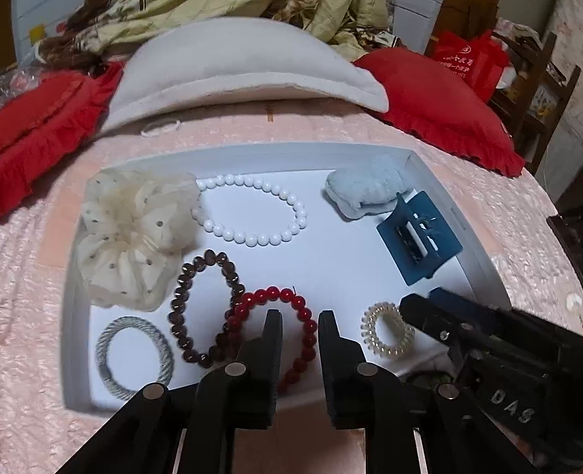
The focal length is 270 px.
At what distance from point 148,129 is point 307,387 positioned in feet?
1.11

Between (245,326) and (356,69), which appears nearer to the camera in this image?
(245,326)

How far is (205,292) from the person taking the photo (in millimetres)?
177

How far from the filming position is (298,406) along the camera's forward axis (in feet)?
0.46

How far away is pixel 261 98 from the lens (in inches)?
13.01

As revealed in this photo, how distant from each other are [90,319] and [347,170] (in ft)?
0.79

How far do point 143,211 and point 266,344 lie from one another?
0.14m

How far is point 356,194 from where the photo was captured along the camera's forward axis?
0.21 m

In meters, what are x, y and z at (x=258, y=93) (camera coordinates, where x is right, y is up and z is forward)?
(-0.043, 0.183, 0.307)

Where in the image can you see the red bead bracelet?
(278, 302)

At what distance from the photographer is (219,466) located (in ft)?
0.12

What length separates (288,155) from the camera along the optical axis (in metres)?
0.25

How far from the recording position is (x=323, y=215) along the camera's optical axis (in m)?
0.23

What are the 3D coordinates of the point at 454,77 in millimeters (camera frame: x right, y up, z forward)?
(319, 326, 391)

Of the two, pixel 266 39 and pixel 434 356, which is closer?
pixel 434 356

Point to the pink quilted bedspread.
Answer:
[18, 276]

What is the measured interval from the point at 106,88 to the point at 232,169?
8.91 inches

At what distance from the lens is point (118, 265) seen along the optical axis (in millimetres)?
149

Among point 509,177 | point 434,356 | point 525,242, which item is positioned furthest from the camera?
point 509,177
